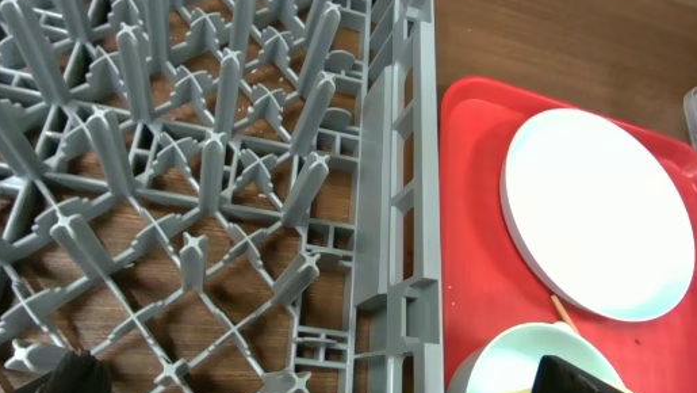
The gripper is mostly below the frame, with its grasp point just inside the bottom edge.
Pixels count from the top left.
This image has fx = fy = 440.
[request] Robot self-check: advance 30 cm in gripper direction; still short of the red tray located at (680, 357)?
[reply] Nope.
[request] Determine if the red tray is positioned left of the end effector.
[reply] Nope.
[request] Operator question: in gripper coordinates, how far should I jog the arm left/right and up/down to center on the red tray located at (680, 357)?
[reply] 28.9 cm to the right, 17.9 cm down.
